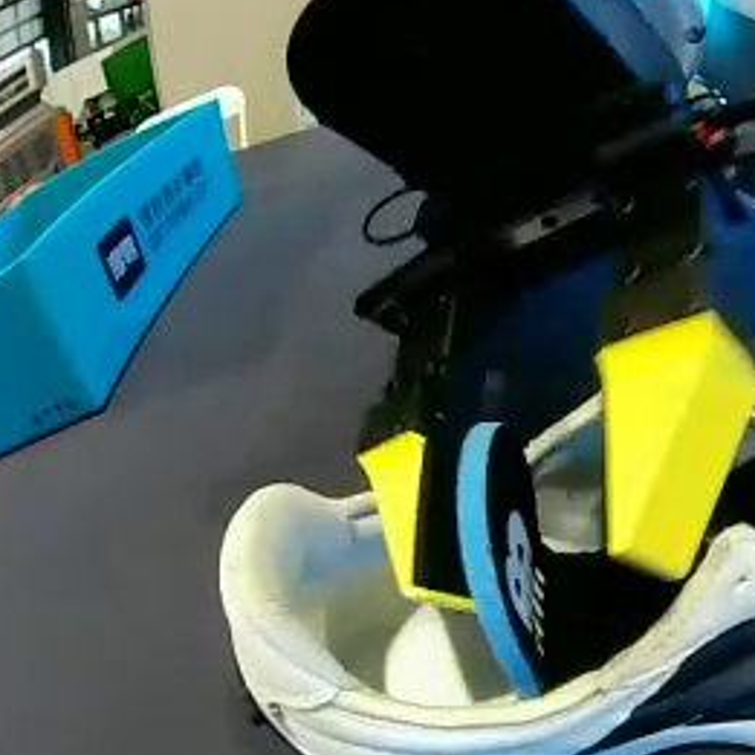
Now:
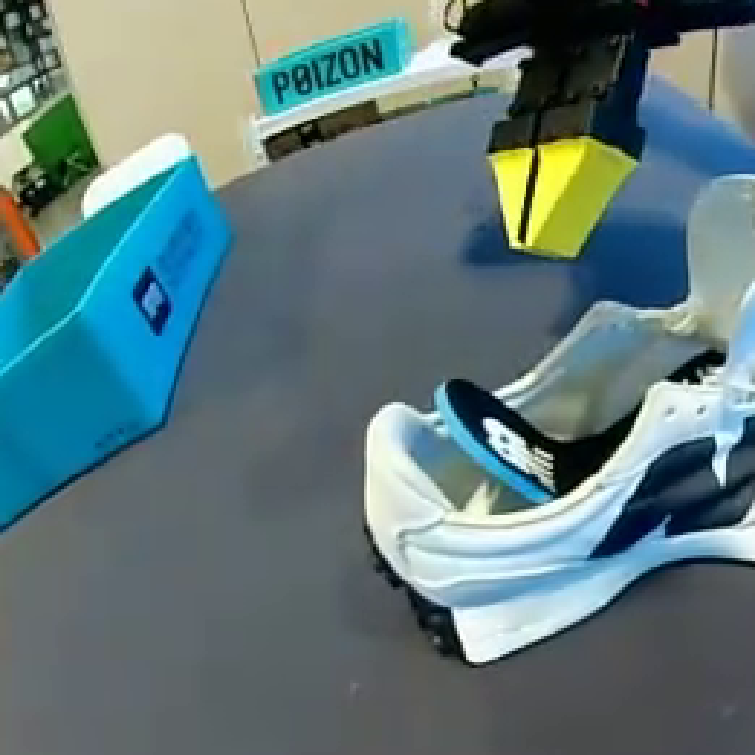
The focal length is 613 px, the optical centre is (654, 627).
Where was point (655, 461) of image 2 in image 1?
[698, 650]
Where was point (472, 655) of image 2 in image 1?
out of view
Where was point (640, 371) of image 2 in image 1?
hidden
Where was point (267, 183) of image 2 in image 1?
[300, 148]
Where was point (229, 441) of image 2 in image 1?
[163, 448]
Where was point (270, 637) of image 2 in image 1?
[154, 733]
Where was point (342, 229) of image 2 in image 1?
[357, 210]
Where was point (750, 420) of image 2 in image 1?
out of view
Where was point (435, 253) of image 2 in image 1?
hidden
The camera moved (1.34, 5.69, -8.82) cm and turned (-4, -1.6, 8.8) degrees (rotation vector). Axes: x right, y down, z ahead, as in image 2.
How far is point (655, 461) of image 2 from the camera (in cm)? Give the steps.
Same point in image 1: (698, 650)
Lens distortion: small
With the camera's turn undone = (698, 650) rotated by (4, 1.6, -8.8) degrees = (715, 599)
Shift in y = 599 − 461 = 138 px
Pixels from centre = 599 − 627 = -28 px
Depth = (focal length × move down − pixels from centre × move ahead) / shift = (613 × 5.69 − (-28) × (-8.82)) / 138 = (3487.97 − 246.96) / 138 = 3241.01 / 138 = 23.5 cm
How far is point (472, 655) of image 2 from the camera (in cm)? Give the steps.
Same point in image 1: out of view, so can't triangulate
Depth ≈ 27.8 cm
